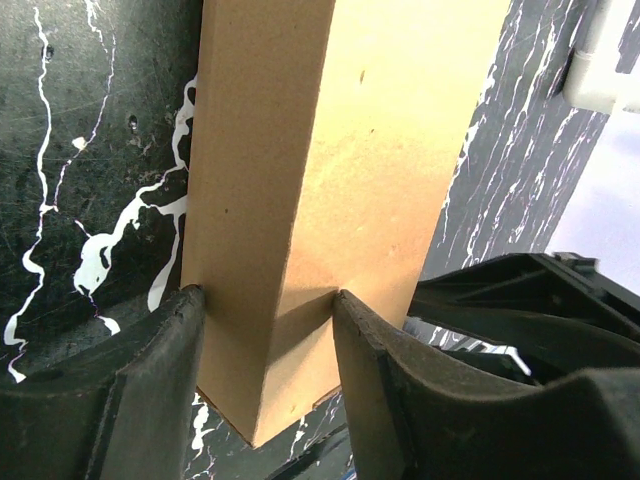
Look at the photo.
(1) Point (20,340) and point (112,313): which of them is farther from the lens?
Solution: Of point (20,340) and point (112,313), the more distant from the viewpoint is point (112,313).
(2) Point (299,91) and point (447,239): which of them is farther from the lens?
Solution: Of point (299,91) and point (447,239), the more distant from the viewpoint is point (447,239).
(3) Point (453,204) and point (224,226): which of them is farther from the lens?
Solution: Of point (453,204) and point (224,226), the more distant from the viewpoint is point (453,204).
